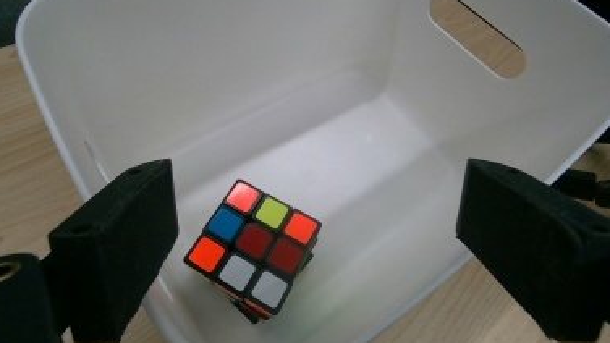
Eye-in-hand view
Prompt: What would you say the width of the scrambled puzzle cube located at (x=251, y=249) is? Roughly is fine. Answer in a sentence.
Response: The estimated width of the scrambled puzzle cube located at (x=251, y=249) is 6 centimetres.

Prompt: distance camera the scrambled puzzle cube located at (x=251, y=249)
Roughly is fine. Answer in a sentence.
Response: The scrambled puzzle cube located at (x=251, y=249) appears at a camera distance of 19 centimetres.

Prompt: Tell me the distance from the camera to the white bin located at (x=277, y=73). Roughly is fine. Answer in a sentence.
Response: Judging by eye, the white bin located at (x=277, y=73) is 29 centimetres from the camera.

